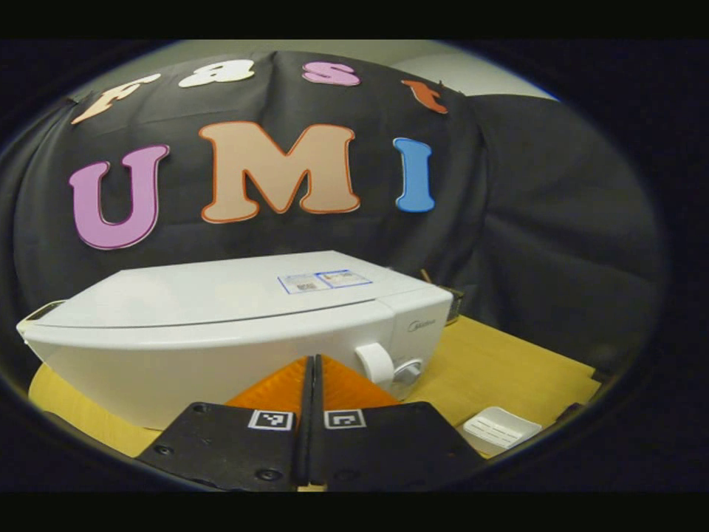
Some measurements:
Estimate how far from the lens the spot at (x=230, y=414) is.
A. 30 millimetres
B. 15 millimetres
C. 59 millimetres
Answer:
C. 59 millimetres
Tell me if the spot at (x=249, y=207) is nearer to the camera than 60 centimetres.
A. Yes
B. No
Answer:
A. Yes
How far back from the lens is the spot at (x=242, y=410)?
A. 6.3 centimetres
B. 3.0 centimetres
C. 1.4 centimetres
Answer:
A. 6.3 centimetres
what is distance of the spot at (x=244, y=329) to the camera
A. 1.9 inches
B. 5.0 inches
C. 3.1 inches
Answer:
B. 5.0 inches
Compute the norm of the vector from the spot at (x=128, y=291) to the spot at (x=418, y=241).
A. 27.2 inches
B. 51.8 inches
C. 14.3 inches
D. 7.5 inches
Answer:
A. 27.2 inches
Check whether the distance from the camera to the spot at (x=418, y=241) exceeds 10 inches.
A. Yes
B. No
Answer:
A. Yes
